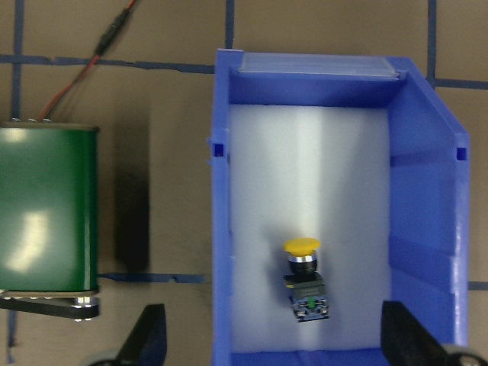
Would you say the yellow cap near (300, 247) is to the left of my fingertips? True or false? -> false
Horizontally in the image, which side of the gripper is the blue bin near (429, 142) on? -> right
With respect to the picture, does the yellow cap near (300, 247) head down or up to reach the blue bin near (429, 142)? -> up
